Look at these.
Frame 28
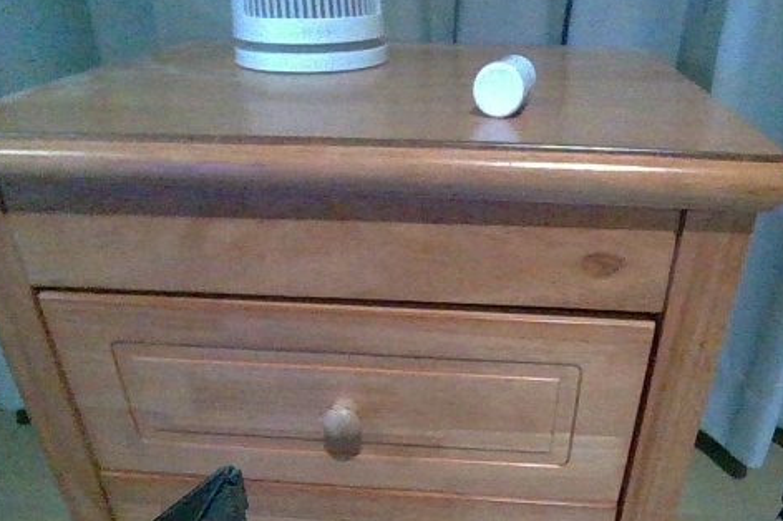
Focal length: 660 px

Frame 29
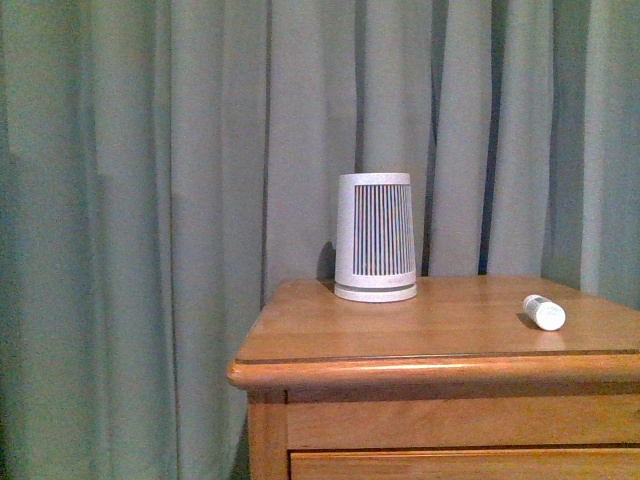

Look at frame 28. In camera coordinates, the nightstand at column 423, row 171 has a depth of 335 mm.
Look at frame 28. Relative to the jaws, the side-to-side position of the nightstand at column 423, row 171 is 25 mm left.
